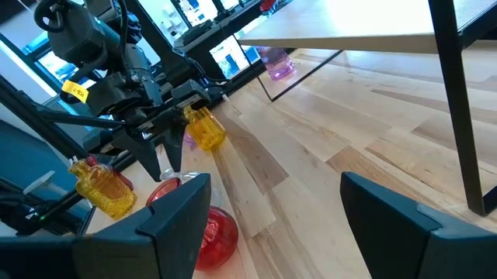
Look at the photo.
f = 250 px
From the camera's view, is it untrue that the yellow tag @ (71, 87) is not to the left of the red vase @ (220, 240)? yes
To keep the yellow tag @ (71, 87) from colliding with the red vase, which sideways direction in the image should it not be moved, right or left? right
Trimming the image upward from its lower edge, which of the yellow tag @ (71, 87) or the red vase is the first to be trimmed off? the red vase
